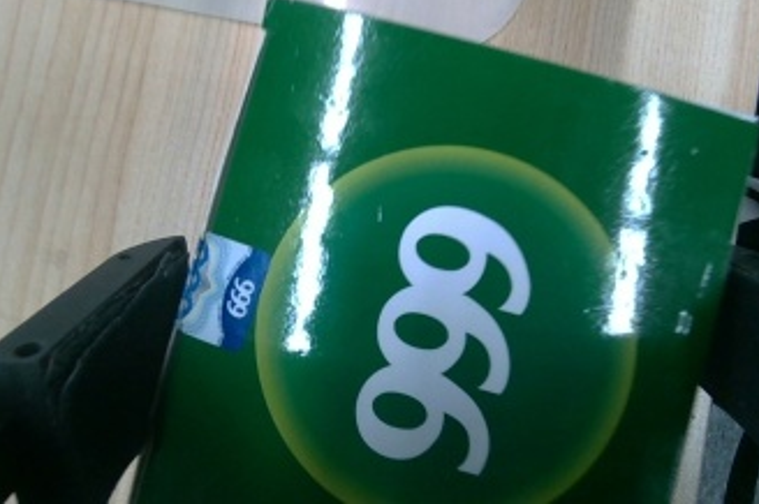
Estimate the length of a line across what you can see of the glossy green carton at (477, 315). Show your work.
True span ≈ 7.3 cm
Edge pixels: (200, 245), (698, 371)
Apparent span = sqrt((698 - 200)^2 + (371 - 245)^2) = 514 px
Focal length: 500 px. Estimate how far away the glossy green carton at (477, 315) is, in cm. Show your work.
Distance from the camera = focal length * true span / apparent span = 500 * 7.3 / 514 = 7.1 cm
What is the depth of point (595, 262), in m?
0.072
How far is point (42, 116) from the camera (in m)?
0.157
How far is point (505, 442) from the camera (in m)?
0.071
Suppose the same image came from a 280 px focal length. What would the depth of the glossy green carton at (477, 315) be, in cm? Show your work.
Distance from the camera = focal length * true span / apparent span = 280 * 7.3 / 514 = 4.0 cm
